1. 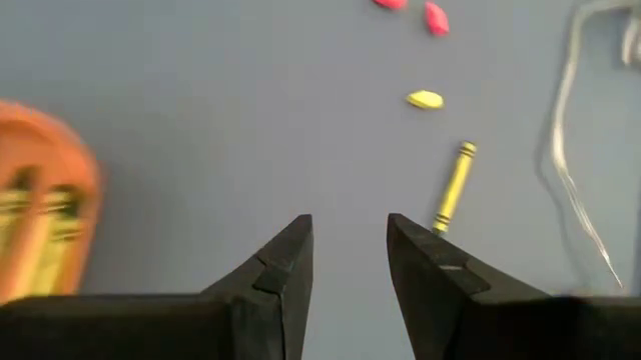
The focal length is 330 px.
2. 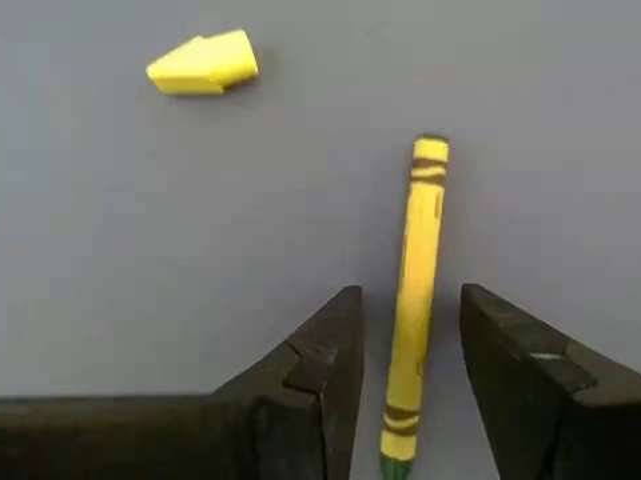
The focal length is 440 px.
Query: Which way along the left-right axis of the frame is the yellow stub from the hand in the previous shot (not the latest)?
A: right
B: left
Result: A
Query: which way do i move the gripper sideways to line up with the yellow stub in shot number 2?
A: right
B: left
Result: B
